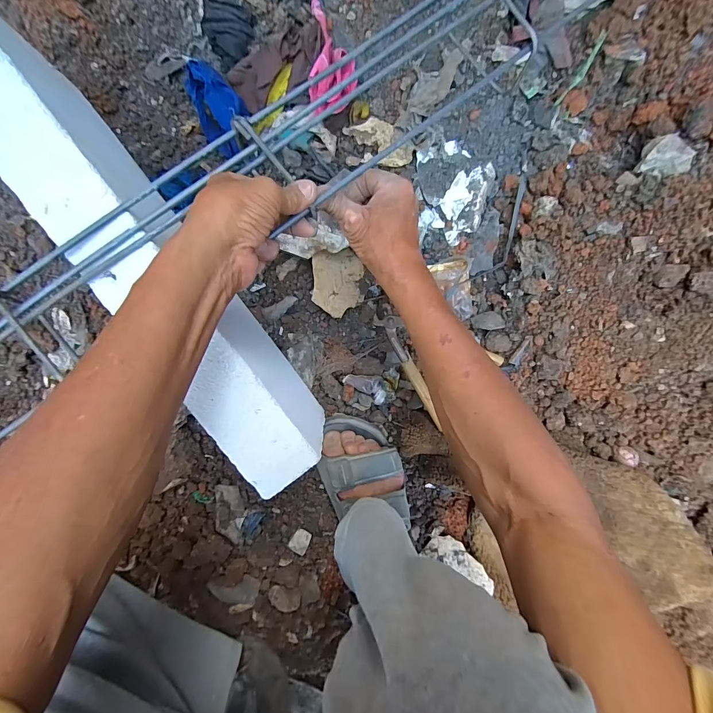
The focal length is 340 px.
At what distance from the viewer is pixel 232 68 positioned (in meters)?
0.525

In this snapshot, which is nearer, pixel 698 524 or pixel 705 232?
pixel 705 232

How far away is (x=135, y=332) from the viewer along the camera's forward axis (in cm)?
22.6

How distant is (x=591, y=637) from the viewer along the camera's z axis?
0.182 m

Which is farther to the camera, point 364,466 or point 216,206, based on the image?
point 364,466

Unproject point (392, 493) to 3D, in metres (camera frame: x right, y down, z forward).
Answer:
(0.055, 0.209, 0.523)

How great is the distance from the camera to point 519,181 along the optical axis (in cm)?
55.4

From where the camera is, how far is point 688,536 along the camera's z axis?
542 mm

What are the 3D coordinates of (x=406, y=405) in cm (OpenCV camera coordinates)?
(8.1, 8.0, 55.8)

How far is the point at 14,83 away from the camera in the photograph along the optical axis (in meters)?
0.318

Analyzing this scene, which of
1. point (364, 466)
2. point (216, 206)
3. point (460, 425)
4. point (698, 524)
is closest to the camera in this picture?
point (216, 206)

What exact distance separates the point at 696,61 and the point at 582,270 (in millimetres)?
357

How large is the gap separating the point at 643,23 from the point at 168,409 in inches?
32.92

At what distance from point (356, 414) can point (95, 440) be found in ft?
1.284

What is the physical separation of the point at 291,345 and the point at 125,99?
17.47 inches

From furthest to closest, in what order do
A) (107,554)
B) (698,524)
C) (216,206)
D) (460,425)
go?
(698,524), (460,425), (216,206), (107,554)

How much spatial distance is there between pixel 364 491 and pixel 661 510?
467 mm

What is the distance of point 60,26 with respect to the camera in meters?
0.494

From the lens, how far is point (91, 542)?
19.2cm

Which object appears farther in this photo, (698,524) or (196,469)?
(698,524)

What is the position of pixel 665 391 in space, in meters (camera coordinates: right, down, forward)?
(0.498, 0.056, 0.555)

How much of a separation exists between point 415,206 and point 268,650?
0.691m

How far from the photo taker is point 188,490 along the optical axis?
0.543m
